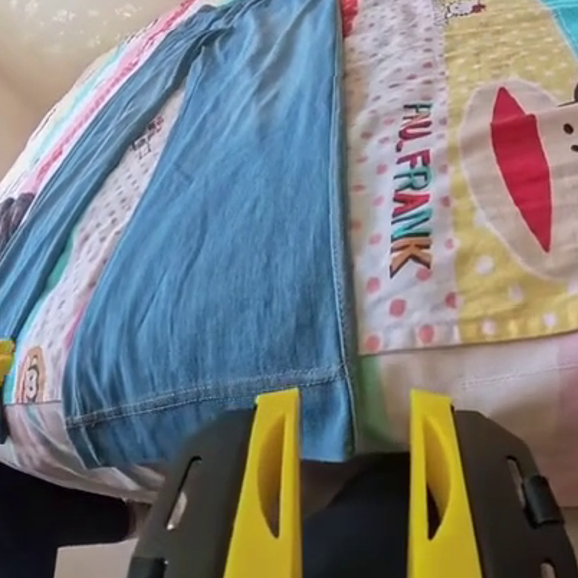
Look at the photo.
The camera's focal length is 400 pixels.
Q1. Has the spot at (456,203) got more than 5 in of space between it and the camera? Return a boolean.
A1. True

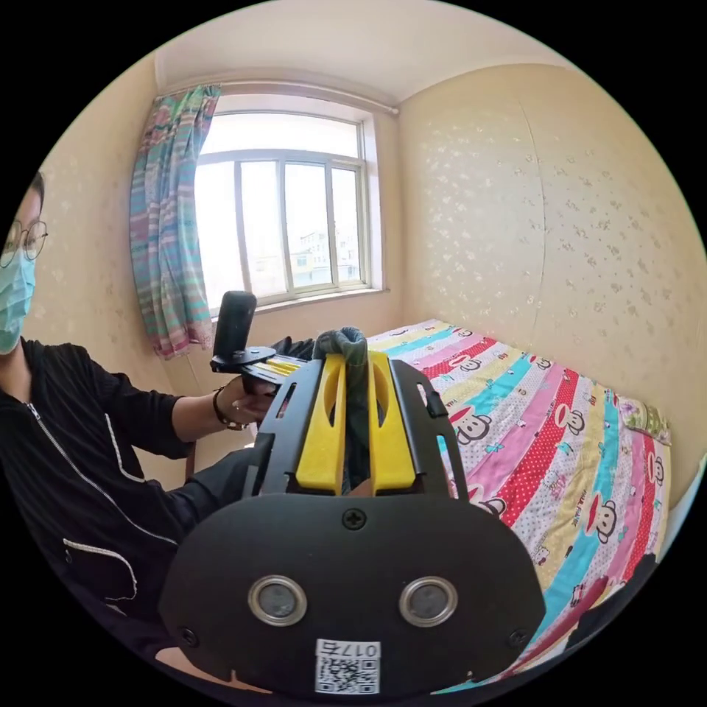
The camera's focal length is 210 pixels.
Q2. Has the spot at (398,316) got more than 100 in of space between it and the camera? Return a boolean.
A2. False

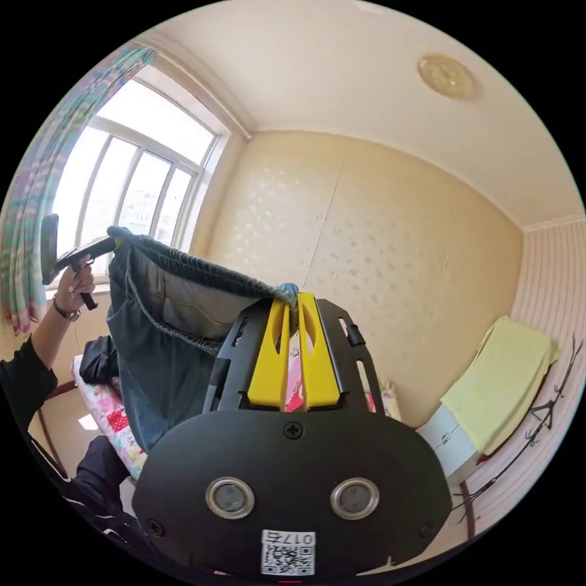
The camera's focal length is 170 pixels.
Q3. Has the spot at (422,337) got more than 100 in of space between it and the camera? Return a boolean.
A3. False

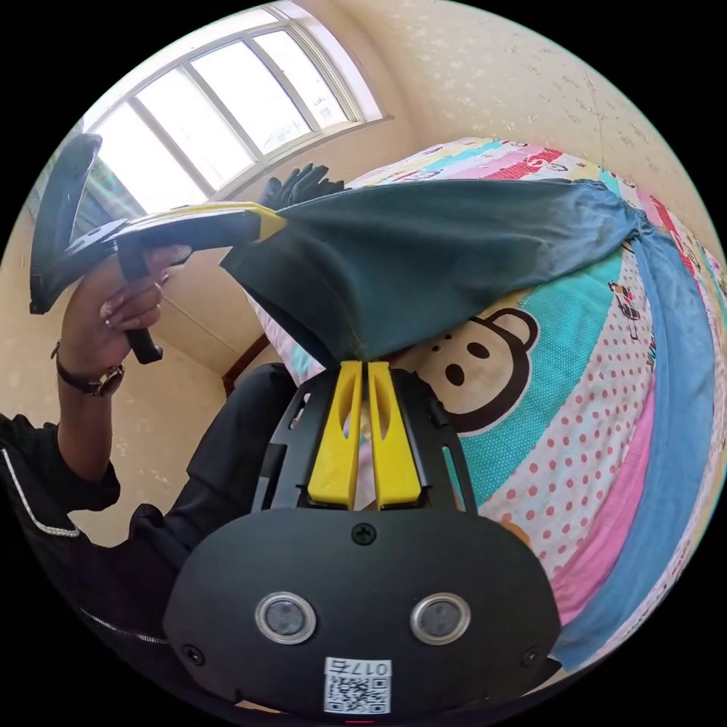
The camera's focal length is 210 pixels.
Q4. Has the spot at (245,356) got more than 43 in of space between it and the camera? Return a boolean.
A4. True

